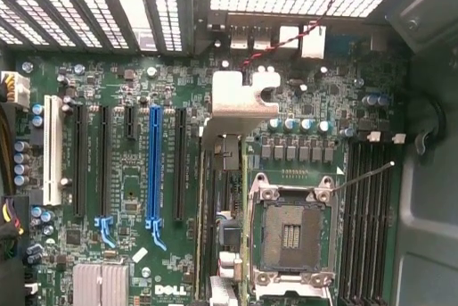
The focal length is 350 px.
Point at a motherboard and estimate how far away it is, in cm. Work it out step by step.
Position in the image: (136, 217)
Edges: (31, 216), (398, 199)
Apparent span = √((398 - 31)² + (216 - 199)²) = 367 px
True span ≈ 30.6 cm
Distance from the camera = focal length × true span / apparent span = 350 × 30.6 / 367 = 29.2 cm
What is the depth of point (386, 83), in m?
0.29
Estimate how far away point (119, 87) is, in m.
0.28
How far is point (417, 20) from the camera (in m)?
0.22
